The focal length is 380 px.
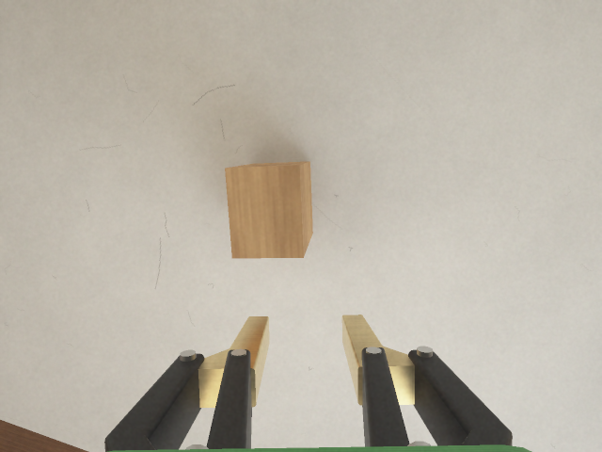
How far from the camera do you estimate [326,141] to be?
202 mm

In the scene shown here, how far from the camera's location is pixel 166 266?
0.746ft

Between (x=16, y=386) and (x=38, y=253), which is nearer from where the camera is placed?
(x=38, y=253)

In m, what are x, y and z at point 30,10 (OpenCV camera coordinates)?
(-0.148, -0.118, 0.206)

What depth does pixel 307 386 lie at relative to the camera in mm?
233

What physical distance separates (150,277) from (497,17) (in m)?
0.23

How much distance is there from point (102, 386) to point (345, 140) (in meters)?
0.22

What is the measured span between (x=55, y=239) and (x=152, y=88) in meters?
0.11

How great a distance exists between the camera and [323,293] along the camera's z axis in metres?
0.22

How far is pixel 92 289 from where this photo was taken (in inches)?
9.30

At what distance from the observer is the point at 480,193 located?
198 millimetres

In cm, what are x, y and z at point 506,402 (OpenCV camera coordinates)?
(12.0, 10.3, 22.0)

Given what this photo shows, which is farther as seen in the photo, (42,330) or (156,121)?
(42,330)

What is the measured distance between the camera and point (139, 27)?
20.1 cm

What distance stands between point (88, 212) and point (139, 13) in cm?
11.5

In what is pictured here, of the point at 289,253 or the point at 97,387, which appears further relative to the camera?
the point at 97,387

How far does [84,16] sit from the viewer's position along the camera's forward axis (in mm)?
203

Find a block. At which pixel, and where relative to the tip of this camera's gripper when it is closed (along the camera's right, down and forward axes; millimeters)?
(270,209), offset (-15, -49, 10)
